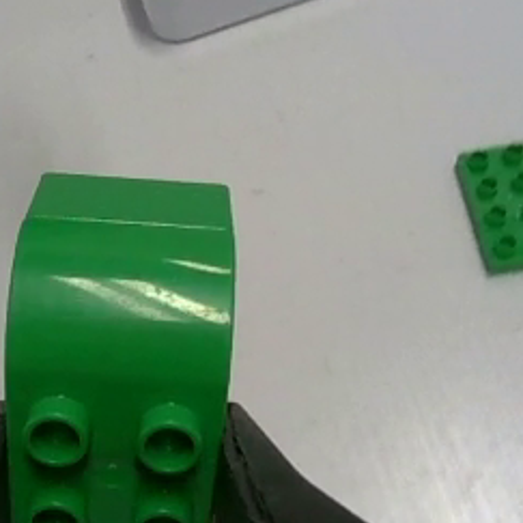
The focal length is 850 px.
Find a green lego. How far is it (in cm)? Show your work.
Location: (121, 285)
Edges: (7, 357), (228, 372)
Apparent size = √((228 - 7)² + (372 - 357)²) = 222 px
Physical size ≈ 3.1 cm
Depth = focal length · physical size / apparent size = 850 · 3.1 / 222 = 11.9 cm
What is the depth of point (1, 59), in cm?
50.8
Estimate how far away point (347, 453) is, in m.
0.356
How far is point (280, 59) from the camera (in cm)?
46.1
